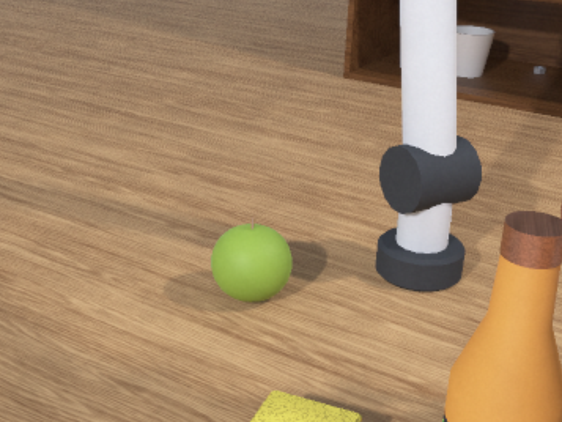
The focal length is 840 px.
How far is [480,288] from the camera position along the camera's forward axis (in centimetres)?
82.6

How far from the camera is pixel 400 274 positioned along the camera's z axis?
81.1 centimetres

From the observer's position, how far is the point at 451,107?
77.3cm

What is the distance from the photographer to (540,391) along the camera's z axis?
41.9cm

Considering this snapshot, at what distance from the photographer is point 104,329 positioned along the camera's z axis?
730 millimetres

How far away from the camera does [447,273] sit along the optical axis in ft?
2.653
